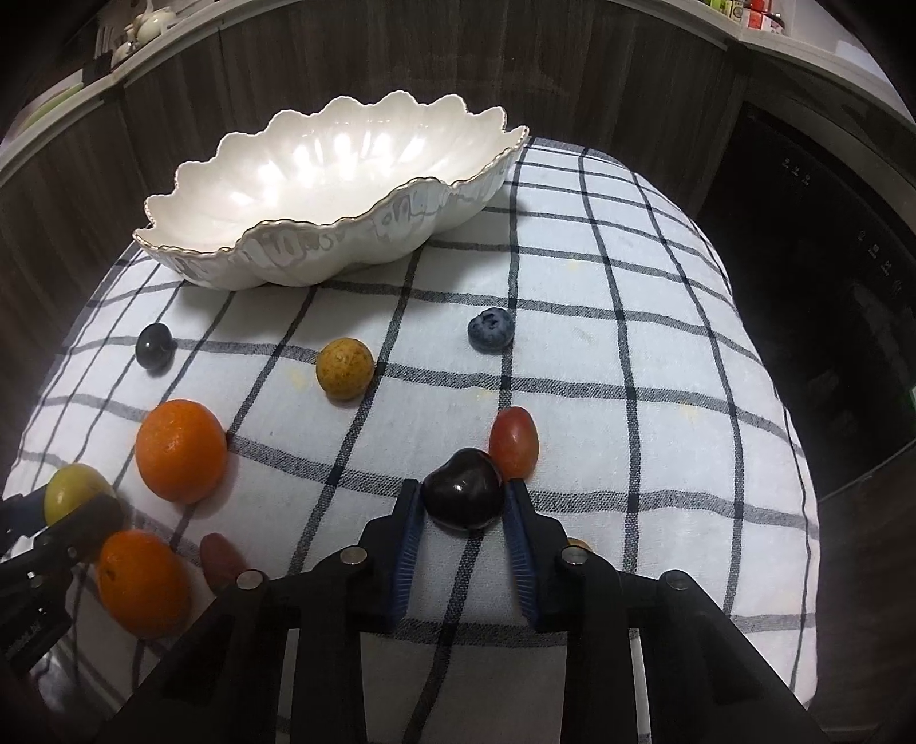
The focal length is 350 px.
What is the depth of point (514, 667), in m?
0.093
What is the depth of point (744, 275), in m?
0.436
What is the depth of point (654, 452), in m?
0.138
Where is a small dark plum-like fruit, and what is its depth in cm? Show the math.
Location: (462, 494)
Edge pixels: (434, 519), (497, 468)
Size in the image = √((497 − 434)² + (519 − 468)²) = 81 px
Real size ≈ 2.8 cm
Depth = focal length × real size ÷ size in the image = 350 × 2.8 ÷ 81 = 12.1 cm
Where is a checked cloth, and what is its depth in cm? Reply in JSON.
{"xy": [672, 460], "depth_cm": 13.5}
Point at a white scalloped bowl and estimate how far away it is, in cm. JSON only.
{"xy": [293, 202], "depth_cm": 24.0}
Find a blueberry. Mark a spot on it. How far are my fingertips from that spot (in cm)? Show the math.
Where the fingertips would meet: pixel (465, 491), depth ≈ 12.9 cm
Blueberry: pixel (491, 332), depth ≈ 15.9 cm
Ahead = object depth − fingertip depth = 15.9 − 12.9 = 3.0 cm
Right of the fingertips ≈ 1.2 cm
Down from the fingertips ≈ -6.5 cm
Distance = √(ahead² + right² + down²) = √(3.0² + 1.2² + (-6.5)²) = 7.3 cm
